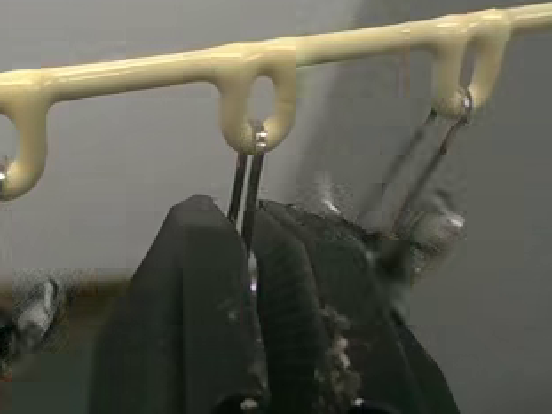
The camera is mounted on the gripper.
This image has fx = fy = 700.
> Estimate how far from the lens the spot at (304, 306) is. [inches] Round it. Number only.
3
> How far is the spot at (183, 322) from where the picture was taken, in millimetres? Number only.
69
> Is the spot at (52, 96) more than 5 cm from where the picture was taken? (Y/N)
Y
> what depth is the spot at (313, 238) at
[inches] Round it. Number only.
3
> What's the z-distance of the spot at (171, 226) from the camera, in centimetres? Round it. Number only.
9
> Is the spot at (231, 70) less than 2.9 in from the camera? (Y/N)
N
